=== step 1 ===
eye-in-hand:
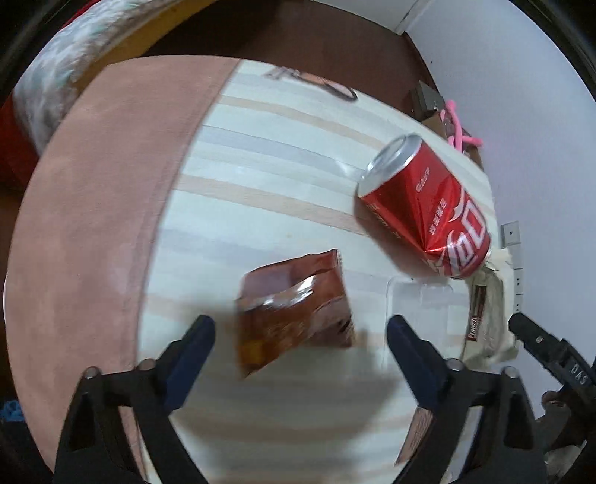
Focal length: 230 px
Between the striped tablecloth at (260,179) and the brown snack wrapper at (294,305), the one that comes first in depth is the brown snack wrapper.
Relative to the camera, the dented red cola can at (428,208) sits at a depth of 128 mm.
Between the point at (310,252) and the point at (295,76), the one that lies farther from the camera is the point at (295,76).
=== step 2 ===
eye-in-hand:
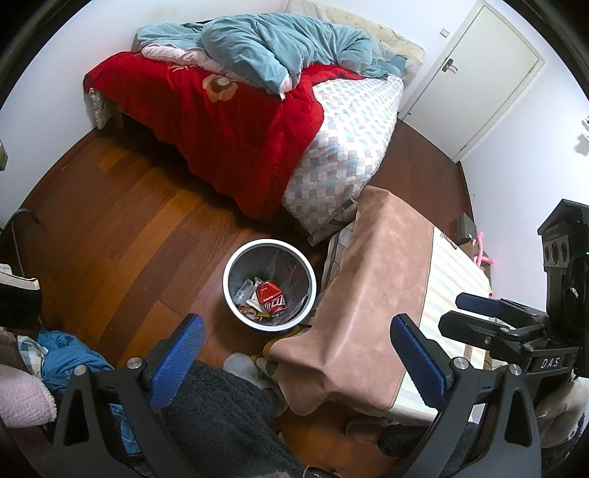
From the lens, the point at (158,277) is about 729 mm away.
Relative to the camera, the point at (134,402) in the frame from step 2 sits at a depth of 45 mm.
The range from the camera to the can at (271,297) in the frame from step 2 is 691 mm.
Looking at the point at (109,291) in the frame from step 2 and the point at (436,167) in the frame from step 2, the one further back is the point at (436,167) in the frame from step 2.
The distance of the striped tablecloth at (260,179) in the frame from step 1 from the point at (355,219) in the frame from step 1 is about 75 mm.
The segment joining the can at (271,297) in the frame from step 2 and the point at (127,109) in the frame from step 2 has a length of 1088 mm.
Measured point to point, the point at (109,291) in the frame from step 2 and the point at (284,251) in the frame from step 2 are 697 mm apart.
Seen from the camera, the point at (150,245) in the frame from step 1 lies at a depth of 124 mm.
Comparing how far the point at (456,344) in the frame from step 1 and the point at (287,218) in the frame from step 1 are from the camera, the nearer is the point at (287,218) in the frame from step 1.
